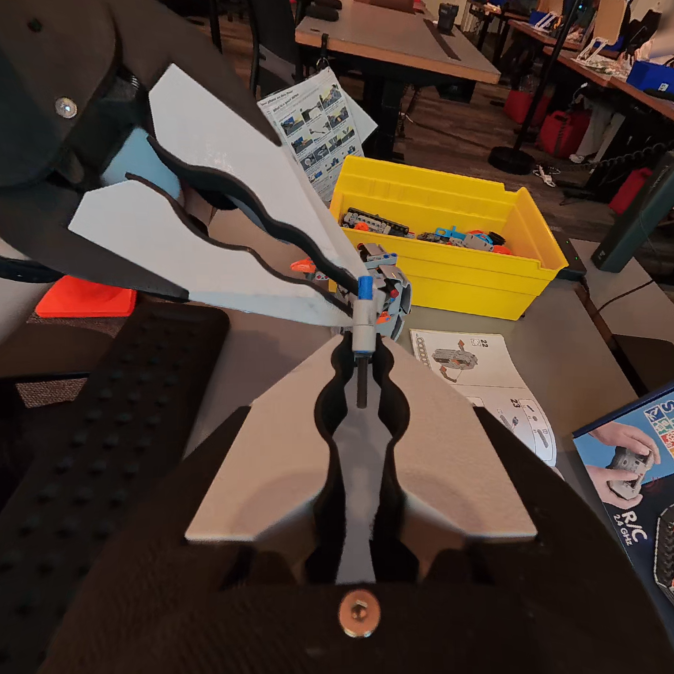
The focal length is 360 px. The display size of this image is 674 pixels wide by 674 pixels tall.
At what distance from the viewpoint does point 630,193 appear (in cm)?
244.6

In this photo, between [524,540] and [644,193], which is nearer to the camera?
[524,540]

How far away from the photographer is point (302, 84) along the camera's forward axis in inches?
53.85

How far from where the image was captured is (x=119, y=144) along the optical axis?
0.14 m

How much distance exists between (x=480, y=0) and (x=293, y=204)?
6.83 metres

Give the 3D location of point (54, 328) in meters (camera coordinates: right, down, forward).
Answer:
(-0.372, -0.006, 0.512)

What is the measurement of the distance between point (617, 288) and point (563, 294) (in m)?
0.12

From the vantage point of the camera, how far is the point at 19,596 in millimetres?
219

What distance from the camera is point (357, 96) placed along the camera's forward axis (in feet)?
12.33

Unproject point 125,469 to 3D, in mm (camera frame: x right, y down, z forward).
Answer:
(-159, 104, 278)

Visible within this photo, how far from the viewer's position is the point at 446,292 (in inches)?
17.99

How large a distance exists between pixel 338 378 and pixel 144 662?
7.3 cm

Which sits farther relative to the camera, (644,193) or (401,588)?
(644,193)

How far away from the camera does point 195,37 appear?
5.09 inches

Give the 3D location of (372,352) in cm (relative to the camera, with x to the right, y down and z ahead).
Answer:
(1.4, 0.7, 12.6)

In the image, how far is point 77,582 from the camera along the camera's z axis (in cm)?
22.6

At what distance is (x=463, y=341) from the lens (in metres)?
0.44

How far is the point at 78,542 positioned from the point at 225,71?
28.6 centimetres

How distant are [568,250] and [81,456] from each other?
71.2 cm

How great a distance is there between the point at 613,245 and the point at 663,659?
70.9 cm
